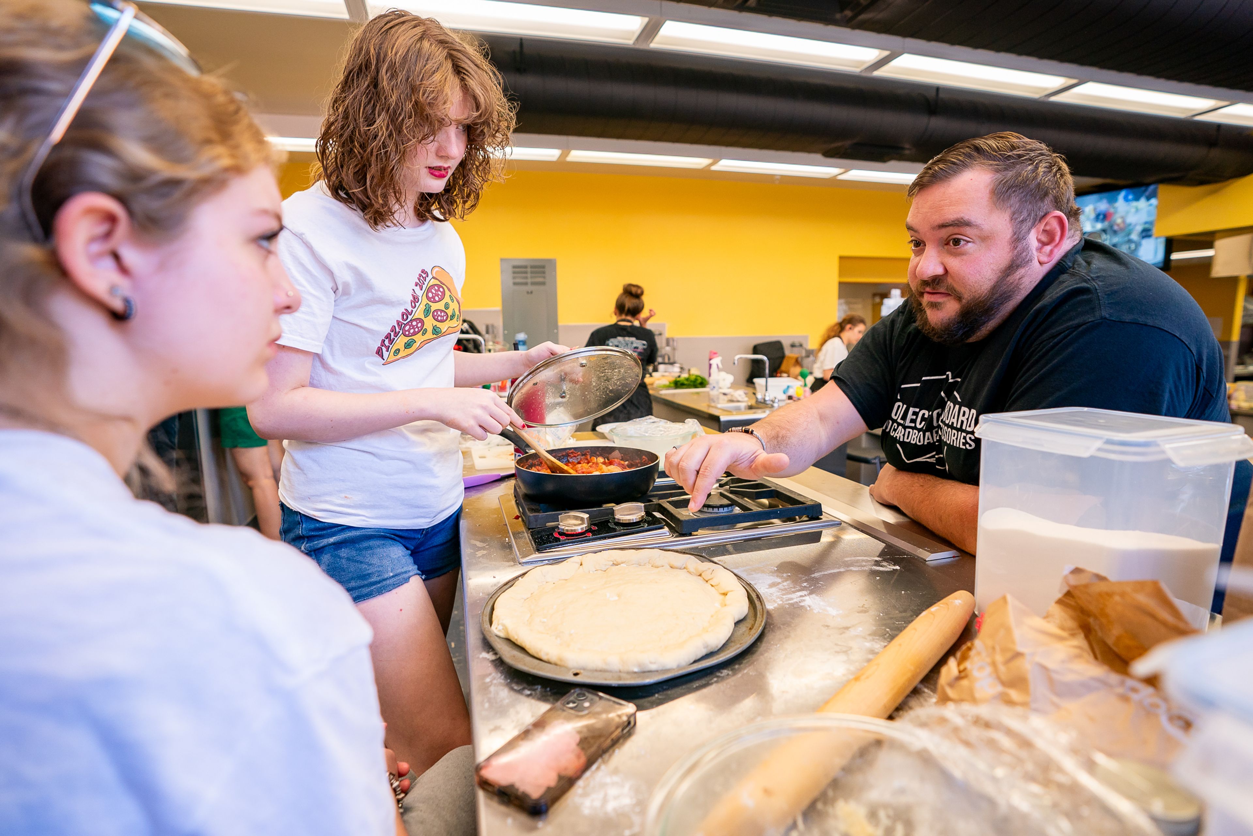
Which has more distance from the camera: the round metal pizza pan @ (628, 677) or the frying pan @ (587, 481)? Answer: the frying pan
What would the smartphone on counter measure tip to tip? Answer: 14 cm
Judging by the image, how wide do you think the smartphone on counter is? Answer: 7 cm
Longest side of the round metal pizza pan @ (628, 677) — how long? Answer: 29 cm
